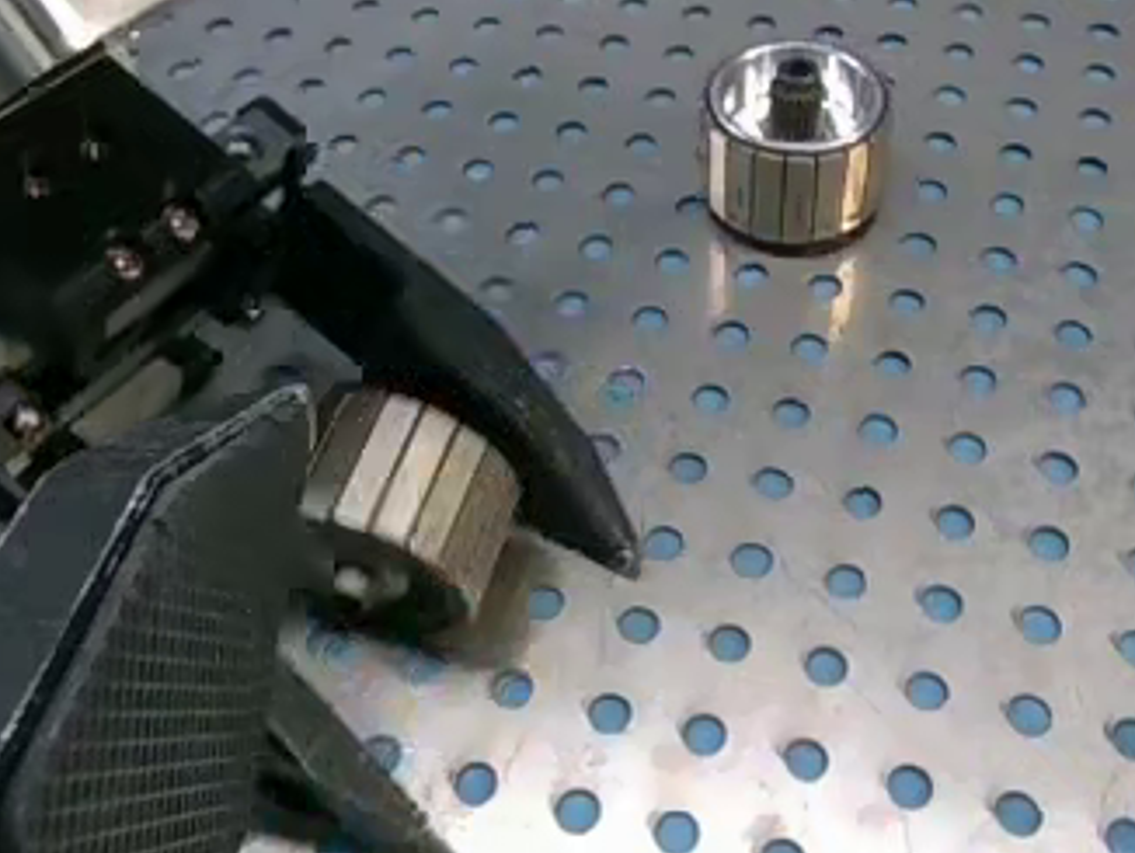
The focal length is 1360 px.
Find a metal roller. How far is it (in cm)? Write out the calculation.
Location: (792, 109)
Opposite edges: (708, 146), (886, 146)
Apparent span = 886 - 708 = 178 px
Physical span ≈ 3.3 cm
Distance from the camera = focal length * physical span / apparent span = 1360 * 3.3 / 178 = 25.2 cm
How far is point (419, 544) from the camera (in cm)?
19.6
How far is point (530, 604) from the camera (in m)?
0.215
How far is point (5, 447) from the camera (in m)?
0.173
